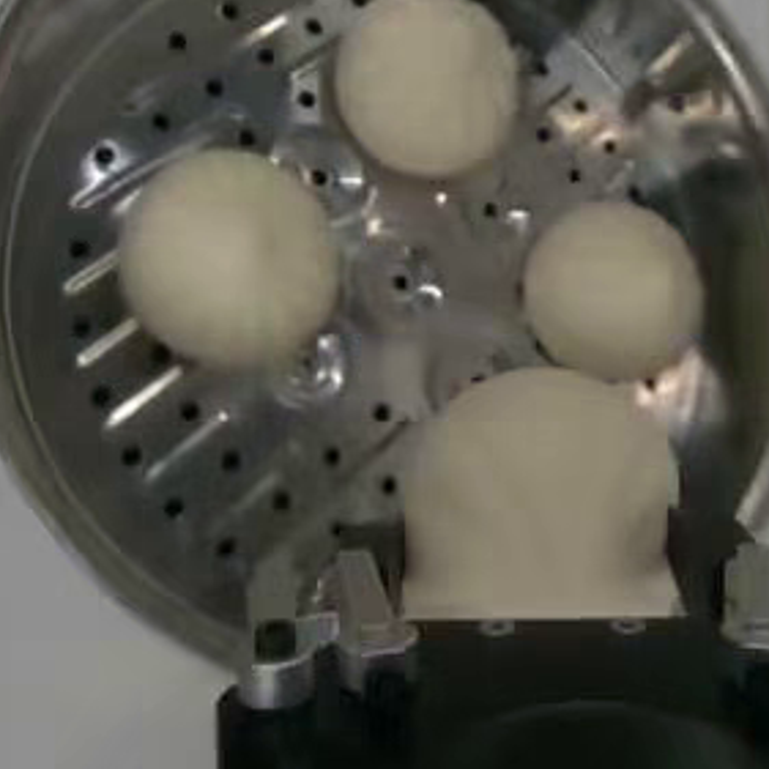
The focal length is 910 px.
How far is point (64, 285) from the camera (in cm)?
31.2
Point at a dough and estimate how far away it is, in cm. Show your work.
Pixel: (428, 61)
Endpoints: (335, 80), (515, 80)
Size in the image = 515 - 335 = 180 px
Real size ≈ 6.9 cm
Depth = focal length · real size / size in the image = 910 · 6.9 / 180 = 34.9 cm
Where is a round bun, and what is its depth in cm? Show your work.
Pixel: (611, 275)
Endpoints: (524, 291), (701, 291)
Size in the image = 701 - 524 = 177 px
Real size ≈ 7.1 cm
Depth = focal length · real size / size in the image = 910 · 7.1 / 177 = 36.5 cm
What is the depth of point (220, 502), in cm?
31.8
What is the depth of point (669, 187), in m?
0.391
